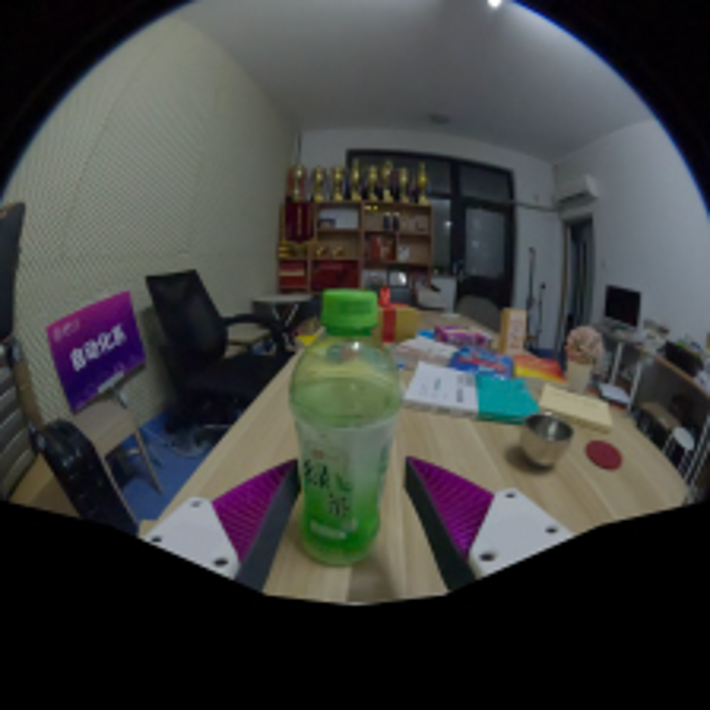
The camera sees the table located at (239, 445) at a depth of 0.339 m.
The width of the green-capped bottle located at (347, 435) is 0.055 m.
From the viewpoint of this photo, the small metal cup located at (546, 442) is 0.266 m away.
